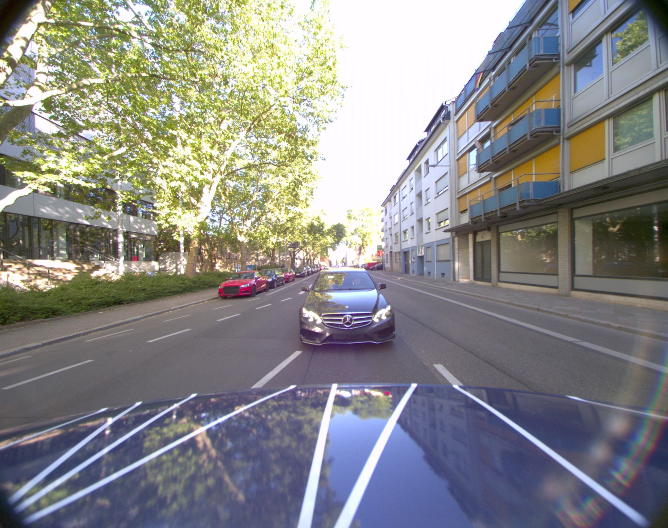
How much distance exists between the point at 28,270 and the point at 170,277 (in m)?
5.63

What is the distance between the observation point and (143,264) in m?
25.9

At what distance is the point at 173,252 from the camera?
36911 millimetres

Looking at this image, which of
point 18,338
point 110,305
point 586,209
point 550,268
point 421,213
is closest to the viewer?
point 18,338

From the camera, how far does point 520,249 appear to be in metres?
12.8

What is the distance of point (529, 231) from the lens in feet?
36.5

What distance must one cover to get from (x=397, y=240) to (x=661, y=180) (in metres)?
30.3

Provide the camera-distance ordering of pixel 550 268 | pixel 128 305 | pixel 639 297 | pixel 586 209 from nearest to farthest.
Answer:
pixel 639 297, pixel 586 209, pixel 128 305, pixel 550 268

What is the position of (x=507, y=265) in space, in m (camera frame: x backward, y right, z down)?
(-12.77, 9.35, -0.08)

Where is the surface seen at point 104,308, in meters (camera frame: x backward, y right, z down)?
(-8.82, -8.67, 1.56)

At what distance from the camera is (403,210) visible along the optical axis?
31.5 meters

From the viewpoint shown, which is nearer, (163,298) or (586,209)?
(586,209)

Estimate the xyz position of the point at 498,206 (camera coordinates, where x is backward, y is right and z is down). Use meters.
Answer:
(-10.48, 7.30, -2.68)

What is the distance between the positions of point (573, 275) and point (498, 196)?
4.16 metres

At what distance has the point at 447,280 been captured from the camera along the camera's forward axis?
61.4 feet

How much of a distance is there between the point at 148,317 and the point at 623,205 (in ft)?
52.5

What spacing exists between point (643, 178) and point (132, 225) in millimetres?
34507

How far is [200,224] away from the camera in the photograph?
15.0m

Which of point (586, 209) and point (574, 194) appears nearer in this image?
point (574, 194)

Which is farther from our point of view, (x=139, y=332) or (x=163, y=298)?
(x=163, y=298)

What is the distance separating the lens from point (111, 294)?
940cm

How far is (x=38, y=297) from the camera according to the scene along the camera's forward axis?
804 cm

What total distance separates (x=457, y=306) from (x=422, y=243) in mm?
16434
